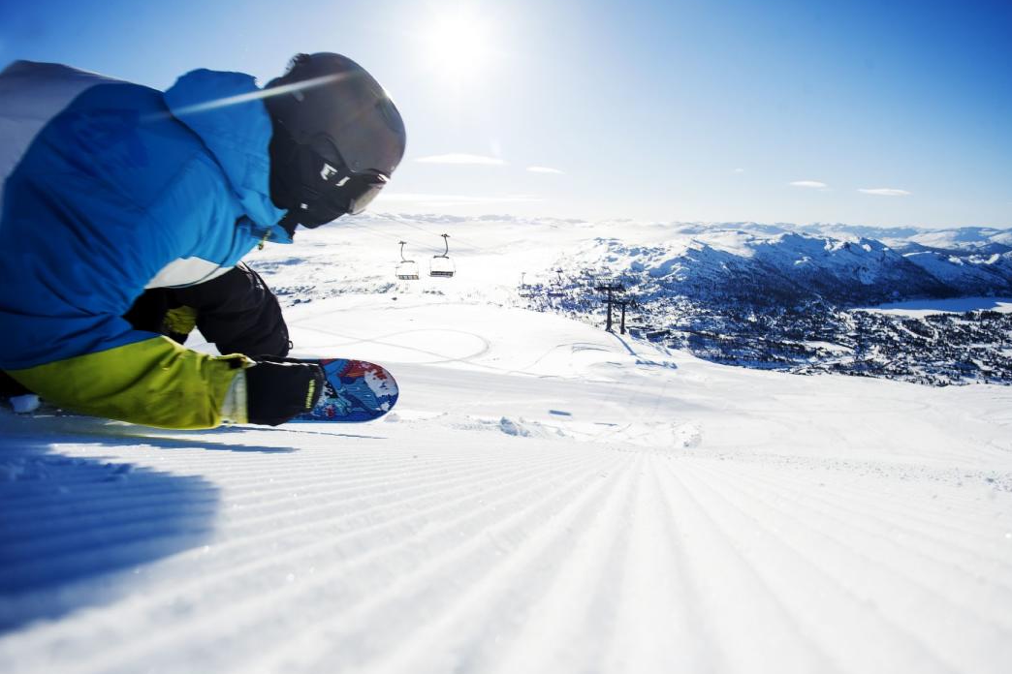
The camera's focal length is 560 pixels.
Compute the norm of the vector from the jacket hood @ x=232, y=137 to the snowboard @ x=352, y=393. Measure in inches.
20 in.
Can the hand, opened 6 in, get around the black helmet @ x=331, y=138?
No.
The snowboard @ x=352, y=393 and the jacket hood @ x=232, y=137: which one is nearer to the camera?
The jacket hood.
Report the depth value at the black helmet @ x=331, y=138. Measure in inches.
40 in.
